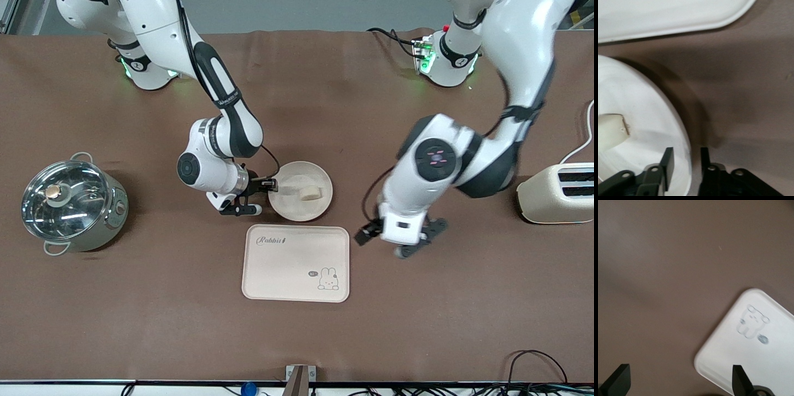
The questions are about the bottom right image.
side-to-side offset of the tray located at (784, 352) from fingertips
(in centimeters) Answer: 21.8 cm to the right
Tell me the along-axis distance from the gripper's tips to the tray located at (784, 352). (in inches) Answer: 8.6 in
